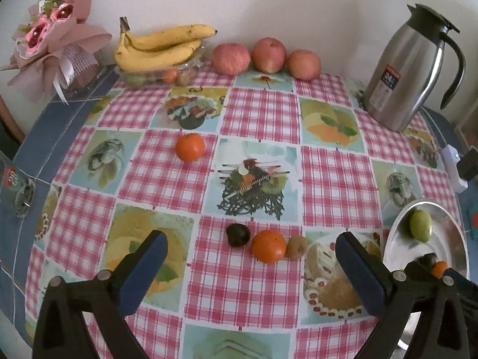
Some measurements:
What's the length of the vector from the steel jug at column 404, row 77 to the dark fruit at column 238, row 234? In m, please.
Around 0.36 m
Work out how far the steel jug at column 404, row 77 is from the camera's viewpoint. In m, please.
Around 0.25 m
